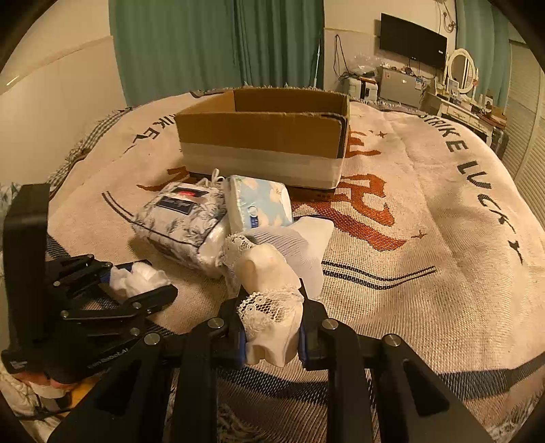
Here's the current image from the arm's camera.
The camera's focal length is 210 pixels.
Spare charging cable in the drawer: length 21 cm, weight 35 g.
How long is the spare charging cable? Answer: The spare charging cable is 21 cm long.
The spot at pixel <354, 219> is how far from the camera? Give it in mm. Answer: 232 mm
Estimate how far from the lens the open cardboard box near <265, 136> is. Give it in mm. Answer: 209 mm
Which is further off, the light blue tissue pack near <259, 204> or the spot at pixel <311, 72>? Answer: the spot at pixel <311, 72>
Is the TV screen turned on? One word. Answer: No
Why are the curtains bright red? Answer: The curtains aren't red; they are green.
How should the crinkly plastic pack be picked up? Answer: Gently, gripping it by its sides.
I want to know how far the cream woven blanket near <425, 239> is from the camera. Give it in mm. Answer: 196 mm
